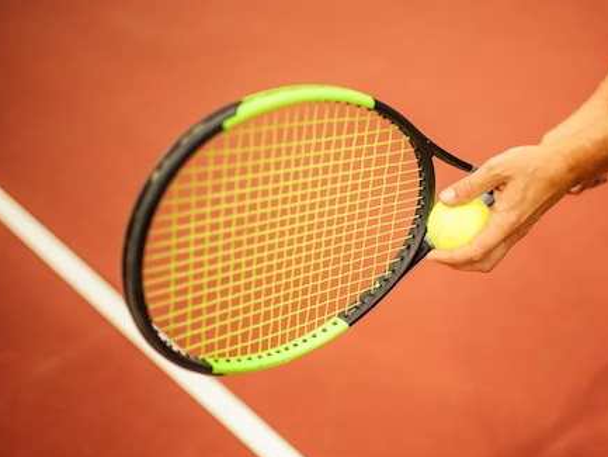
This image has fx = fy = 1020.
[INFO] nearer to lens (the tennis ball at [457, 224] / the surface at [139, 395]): the tennis ball at [457, 224]
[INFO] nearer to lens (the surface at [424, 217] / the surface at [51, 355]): the surface at [424, 217]
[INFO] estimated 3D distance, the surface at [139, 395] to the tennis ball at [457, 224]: 20.3 inches
